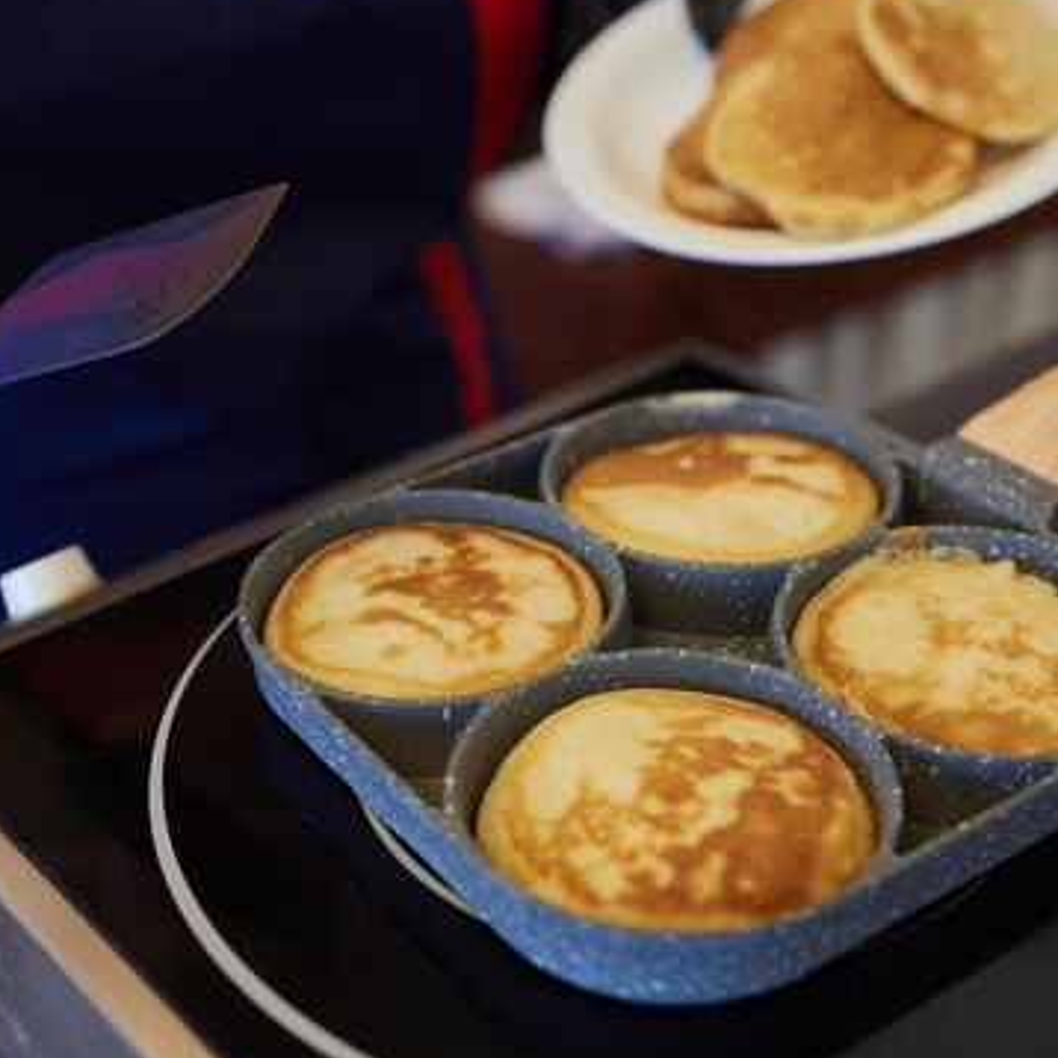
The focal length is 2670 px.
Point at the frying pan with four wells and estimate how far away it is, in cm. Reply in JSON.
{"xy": [926, 506], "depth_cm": 71.9}
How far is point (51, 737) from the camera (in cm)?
67.1
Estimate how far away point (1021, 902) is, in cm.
60.9
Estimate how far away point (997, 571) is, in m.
0.68
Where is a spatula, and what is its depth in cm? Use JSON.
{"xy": [101, 297], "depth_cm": 66.0}
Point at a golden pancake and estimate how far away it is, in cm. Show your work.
Location: (675, 811)
Opposite edges: (480, 805), (876, 823)
Apparent size = √((876 - 480)² + (823 - 805)²) = 396 px
True size ≈ 9.0 cm
Depth = focal length · true size / apparent size = 2670 · 9.0 / 396 = 60.7 cm
